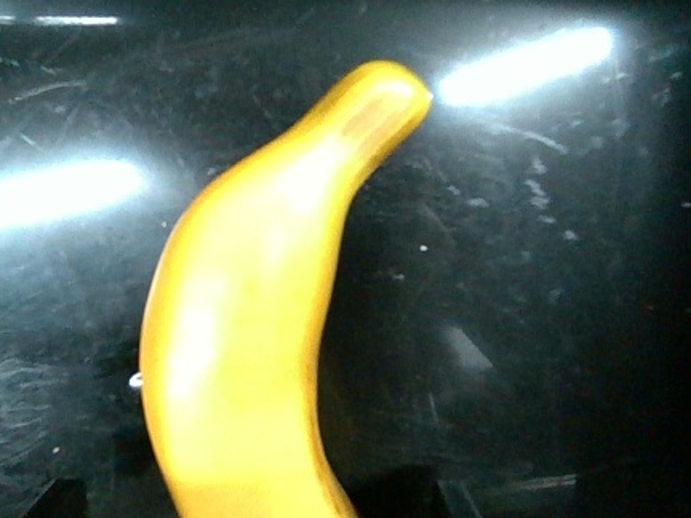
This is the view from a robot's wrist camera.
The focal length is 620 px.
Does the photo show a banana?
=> yep
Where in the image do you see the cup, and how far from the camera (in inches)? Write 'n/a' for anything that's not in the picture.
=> n/a
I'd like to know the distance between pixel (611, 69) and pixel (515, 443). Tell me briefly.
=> Roughly 3.6in.
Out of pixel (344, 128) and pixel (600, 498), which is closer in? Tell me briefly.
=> Pixel (344, 128), it seems.
